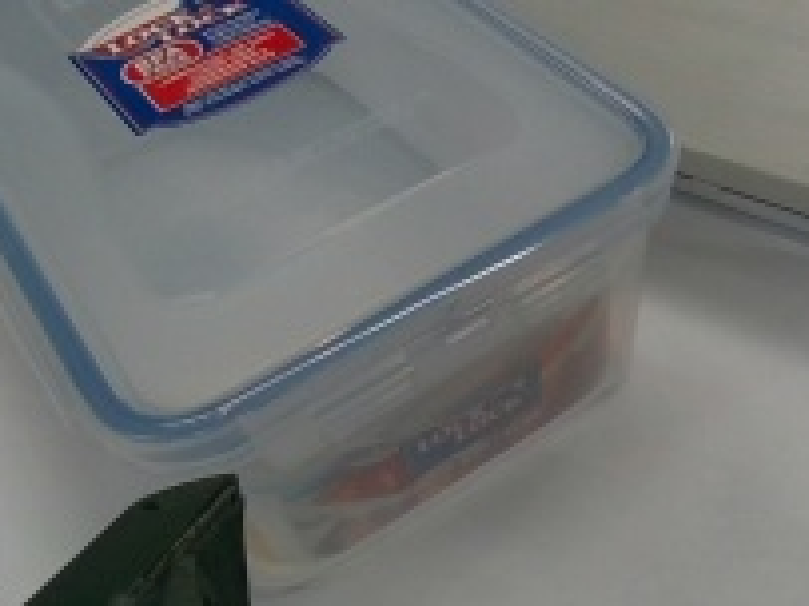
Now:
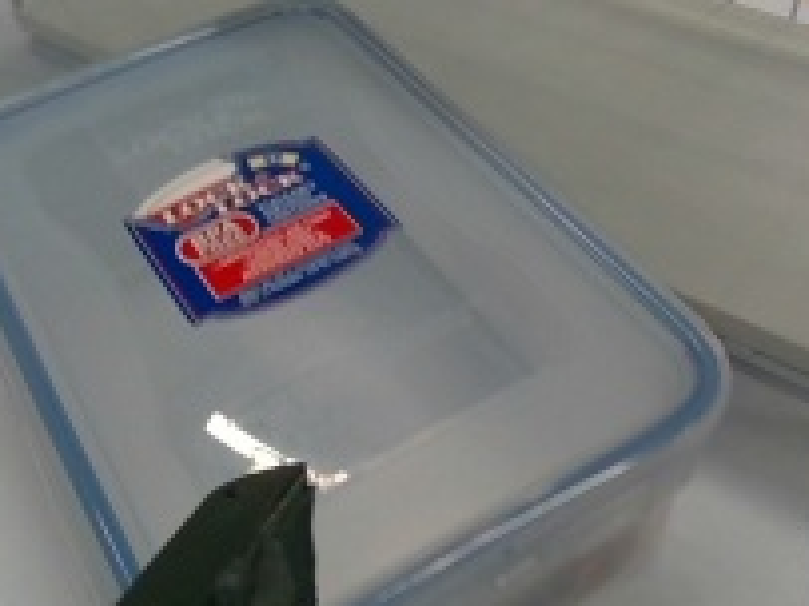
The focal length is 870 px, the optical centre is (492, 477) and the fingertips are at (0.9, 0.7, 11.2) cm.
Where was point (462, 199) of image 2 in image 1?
[406, 10]
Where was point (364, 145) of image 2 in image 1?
out of view
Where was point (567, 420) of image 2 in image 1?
[516, 190]
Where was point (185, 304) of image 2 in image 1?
[129, 119]
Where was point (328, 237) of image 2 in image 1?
[272, 52]
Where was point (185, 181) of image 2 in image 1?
[129, 16]
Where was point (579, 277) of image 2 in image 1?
[525, 69]
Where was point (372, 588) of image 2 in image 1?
[319, 346]
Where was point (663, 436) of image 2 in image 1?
[614, 195]
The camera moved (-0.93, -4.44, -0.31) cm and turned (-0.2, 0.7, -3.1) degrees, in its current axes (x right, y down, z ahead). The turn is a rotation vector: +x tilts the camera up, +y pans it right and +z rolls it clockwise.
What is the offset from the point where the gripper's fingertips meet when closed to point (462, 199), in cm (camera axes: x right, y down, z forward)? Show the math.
Same point in image 1: (406, 10)
Lens distortion: small
Corrected for the turn = (406, 10) rotated by (0.2, -0.7, 3.1) degrees = (421, 1)
Shift in y = 1 - 199 = -198 px
Pixels from centre = 1 - 477 = -476 px
Depth = (focal length * move down - pixels from centre * move ahead) / shift = (870 * (-4.44) - (-476) * (-0.31)) / (-198) = (-3862.8 - 147.56) / (-198) = -4010.36 / (-198) = 20.3 cm
Right of the camera = (x - centre x) * depth / focal length = (462 - 492) * 20.3 / 870 = -0.7 cm
Down from the camera = (y - centre y) * depth / focal length = (199 - 477) * 20.3 / 870 = -6.5 cm
From the fingertips = (right, down, depth) - fingertips = (-0.7, -6.5, 20.3) - (0.9, 0.7, 11.2) = (-1.6, -7.2, 9.1) cm
Between the fingers? no
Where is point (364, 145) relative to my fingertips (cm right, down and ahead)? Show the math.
Same point in image 1: out of view, so can't triangulate
Estimated depth ~ 21.2 cm
Right of the camera = (x - centre x) * depth / focal length = (364 - 492) * 21.2 / 870 = -3.1 cm
Down from the camera = (y - centre y) * depth / focal length = (145 - 477) * 21.2 / 870 = -8.1 cm
From the fingertips = (right, down, depth) - fingertips = (-3.1, -8.1, 21.2) - (0.9, 0.7, 11.2) = (-4.0, -8.8, 10.0) cm
Between the fingers? no
